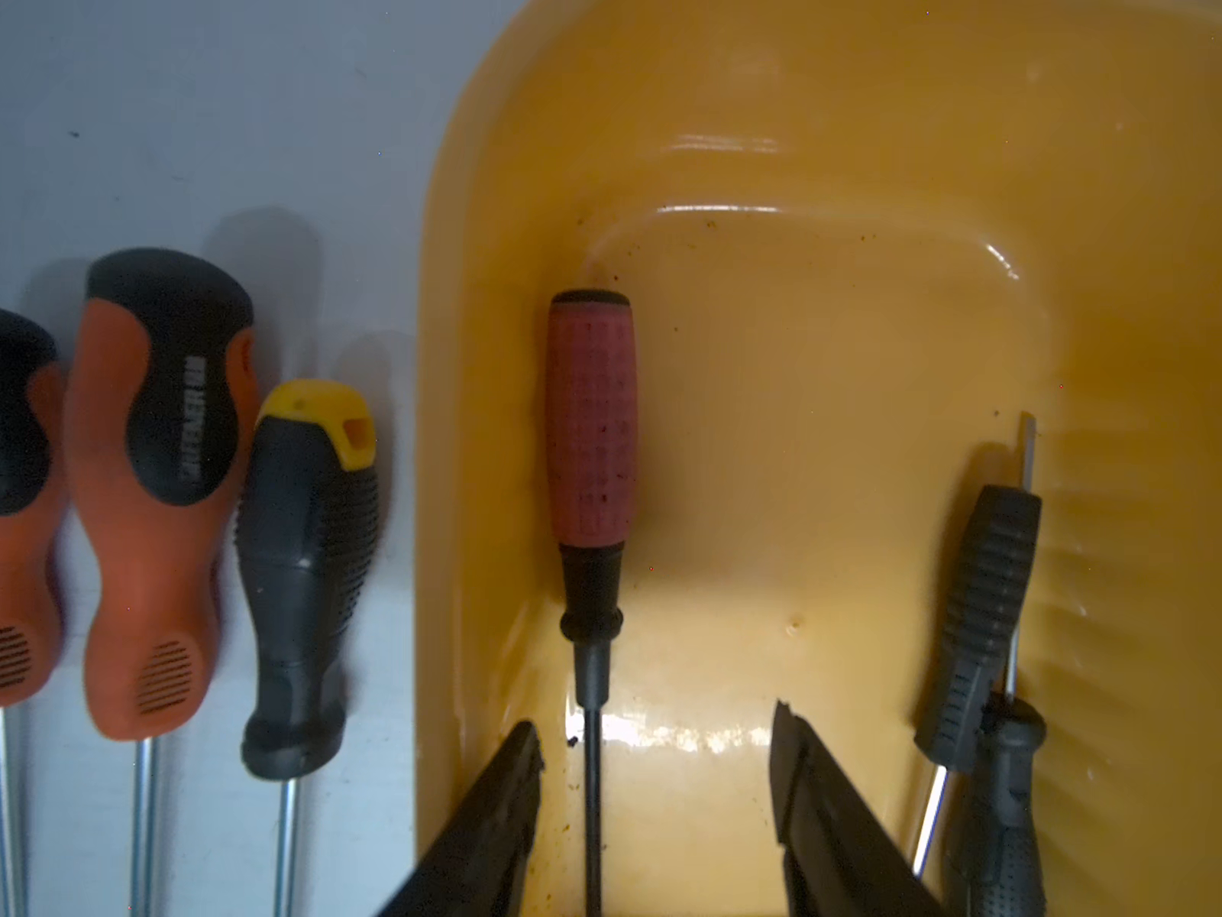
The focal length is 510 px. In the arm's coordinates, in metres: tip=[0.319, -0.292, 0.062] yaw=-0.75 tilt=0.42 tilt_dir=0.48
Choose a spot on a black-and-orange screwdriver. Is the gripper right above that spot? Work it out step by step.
Black-and-orange screwdriver: at (163, 390)
Where the gripper would land: (631, 634)
Error right in the image ≈ -0.096 m
Error up in the image ≈ 0.061 m
Image right, in the arm's axes = (cos(yaw), sin(yaw)) = (cos(-0.75), sin(-0.75)) = (0.732, -0.682)
Image up, in the arm's axes = (-sin(yaw), cos(yaw)) = (0.682, 0.732)
Move = error right * image right + error up * image up = -0.096 * (0.732, -0.682) + 0.061 * (0.682, 0.732) = (-0.029, 0.110) m
Target = tip + move = (0.319, -0.292) + (-0.029, 0.110) = (0.290, -0.182) m
Distance to move = sqrt((-0.029)^2 + 0.110^2) = 0.114 m
Lined up (within 0.02 m)? 0.114 >= 0.02, so no
